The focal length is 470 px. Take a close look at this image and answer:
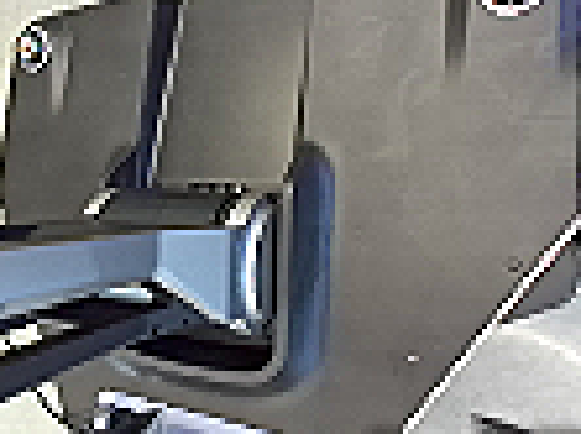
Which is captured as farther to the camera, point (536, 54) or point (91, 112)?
point (91, 112)

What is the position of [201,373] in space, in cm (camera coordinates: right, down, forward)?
(-8.1, 14.3, 42.7)

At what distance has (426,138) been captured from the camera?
1.344 feet

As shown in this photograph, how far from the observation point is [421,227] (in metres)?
0.403

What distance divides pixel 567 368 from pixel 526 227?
36.4 centimetres

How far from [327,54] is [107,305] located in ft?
0.963

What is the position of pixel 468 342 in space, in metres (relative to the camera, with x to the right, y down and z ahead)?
(0.137, 0.098, 0.382)

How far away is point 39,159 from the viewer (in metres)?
0.569

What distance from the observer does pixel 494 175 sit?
39.2 centimetres

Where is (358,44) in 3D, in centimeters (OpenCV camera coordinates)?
(6.1, -15.7, 43.3)

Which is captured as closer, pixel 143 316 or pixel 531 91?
pixel 143 316

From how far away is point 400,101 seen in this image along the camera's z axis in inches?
16.46

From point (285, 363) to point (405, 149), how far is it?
21.1 cm

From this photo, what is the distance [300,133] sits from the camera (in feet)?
1.453

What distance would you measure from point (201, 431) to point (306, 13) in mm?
438

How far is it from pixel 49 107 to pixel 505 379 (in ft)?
2.275

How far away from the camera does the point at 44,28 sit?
56.4 centimetres

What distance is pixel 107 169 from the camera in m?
0.524

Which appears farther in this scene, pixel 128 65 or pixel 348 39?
pixel 128 65

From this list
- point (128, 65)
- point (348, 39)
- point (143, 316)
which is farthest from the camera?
point (128, 65)

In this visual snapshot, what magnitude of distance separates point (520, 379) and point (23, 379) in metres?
0.632

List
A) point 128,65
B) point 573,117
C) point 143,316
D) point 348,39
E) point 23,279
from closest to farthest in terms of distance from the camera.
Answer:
point 23,279
point 143,316
point 573,117
point 348,39
point 128,65

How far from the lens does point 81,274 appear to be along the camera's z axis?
230mm
